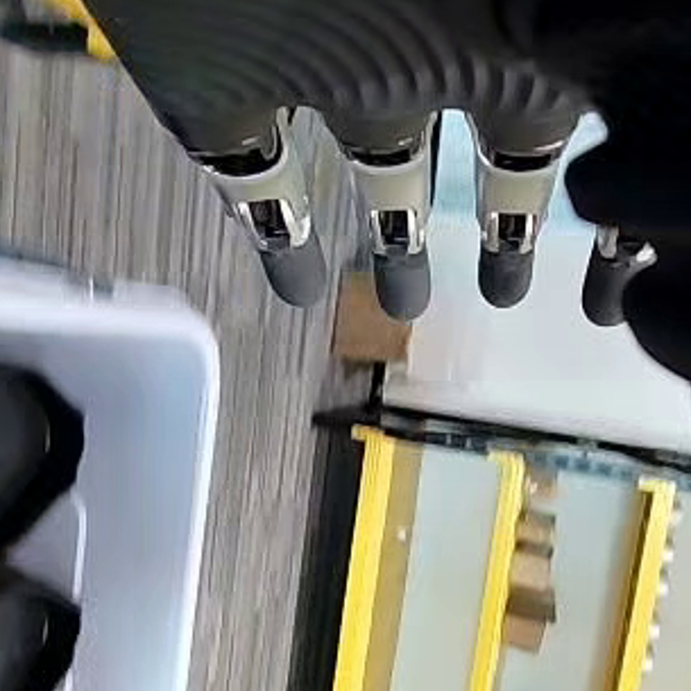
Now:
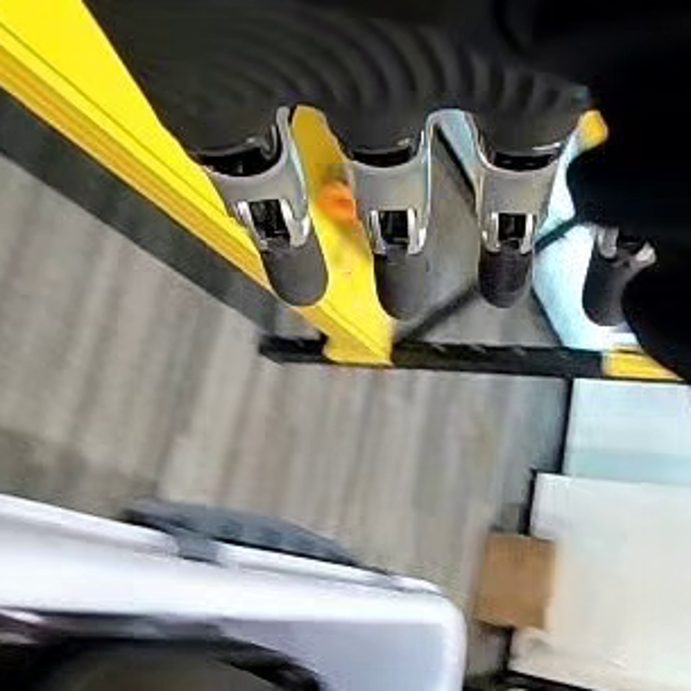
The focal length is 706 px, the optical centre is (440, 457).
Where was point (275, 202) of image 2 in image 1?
on the gripper
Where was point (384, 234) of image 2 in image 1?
on the gripper
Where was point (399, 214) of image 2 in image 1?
on the gripper
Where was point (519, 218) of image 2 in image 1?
on the gripper
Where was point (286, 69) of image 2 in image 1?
on the gripper
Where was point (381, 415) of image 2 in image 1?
hidden
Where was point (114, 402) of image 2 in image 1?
out of view
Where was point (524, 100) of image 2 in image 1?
on the gripper
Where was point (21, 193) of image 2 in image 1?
out of view
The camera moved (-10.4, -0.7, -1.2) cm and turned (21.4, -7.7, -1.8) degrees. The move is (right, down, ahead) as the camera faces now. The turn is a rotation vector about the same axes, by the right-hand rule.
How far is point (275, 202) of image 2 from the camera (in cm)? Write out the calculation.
In image 1: it moves with the camera, so can't triangulate
Depth by eye ~ 14.6 cm
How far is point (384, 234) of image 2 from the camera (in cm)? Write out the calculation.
In image 1: it moves with the camera, so can't triangulate
Depth by eye ~ 16.8 cm
